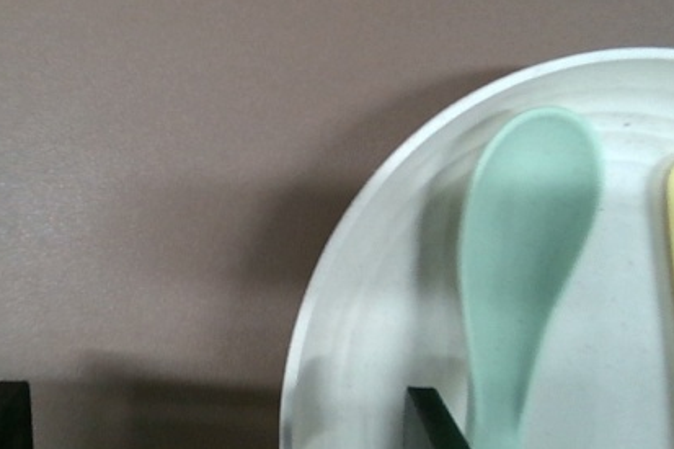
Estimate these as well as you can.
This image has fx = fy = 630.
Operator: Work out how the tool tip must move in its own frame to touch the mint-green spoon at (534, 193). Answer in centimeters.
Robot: 9 centimeters to the right, 6 centimeters up, 2 centimeters forward
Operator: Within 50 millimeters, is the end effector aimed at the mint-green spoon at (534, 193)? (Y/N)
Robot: N
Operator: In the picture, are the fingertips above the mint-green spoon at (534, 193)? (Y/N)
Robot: N
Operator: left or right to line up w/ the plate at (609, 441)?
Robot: right
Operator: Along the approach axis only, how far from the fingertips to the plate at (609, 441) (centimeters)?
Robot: 2 centimeters
